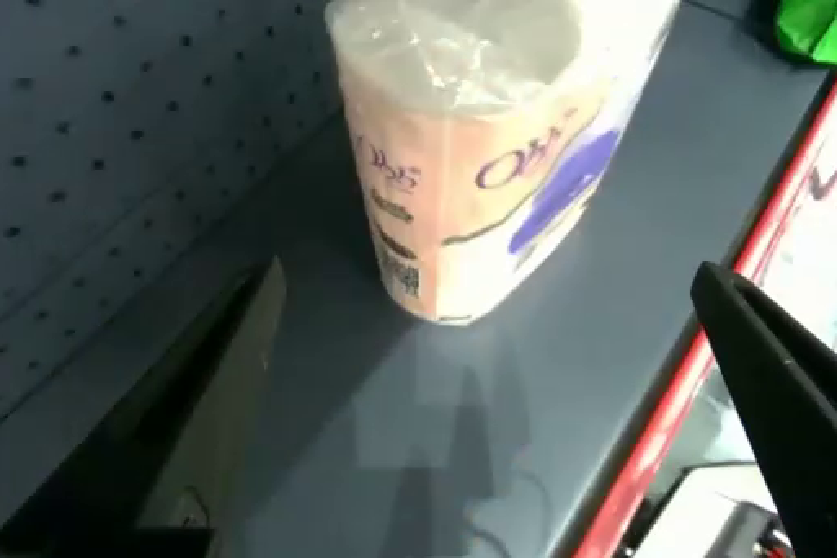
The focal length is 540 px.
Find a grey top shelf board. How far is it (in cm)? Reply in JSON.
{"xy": [441, 429], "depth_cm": 29.7}
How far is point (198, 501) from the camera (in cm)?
8.4
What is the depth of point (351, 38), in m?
0.15
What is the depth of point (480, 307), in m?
0.30
